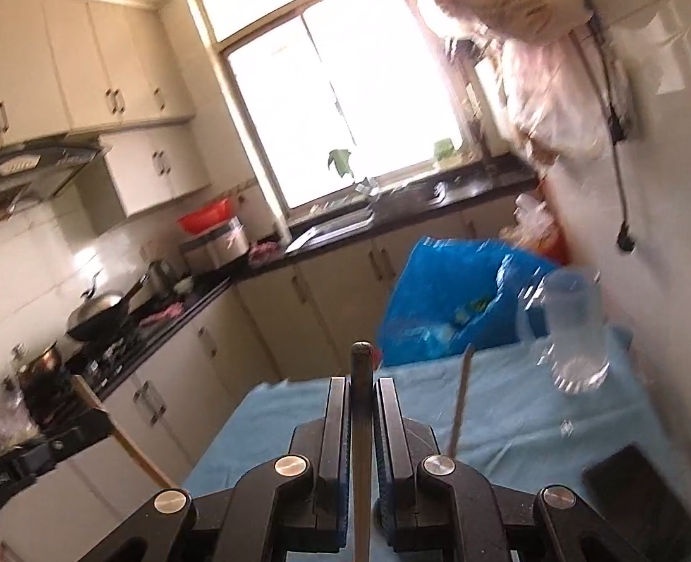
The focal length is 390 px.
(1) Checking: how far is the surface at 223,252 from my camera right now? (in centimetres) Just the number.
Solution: 176.5
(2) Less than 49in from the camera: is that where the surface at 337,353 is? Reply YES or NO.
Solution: NO
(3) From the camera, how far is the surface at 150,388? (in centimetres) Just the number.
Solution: 121.9
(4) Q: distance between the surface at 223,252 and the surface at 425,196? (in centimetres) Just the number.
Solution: 95.8
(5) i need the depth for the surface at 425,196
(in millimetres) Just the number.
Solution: 1627
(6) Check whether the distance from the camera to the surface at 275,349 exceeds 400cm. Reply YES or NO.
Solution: NO
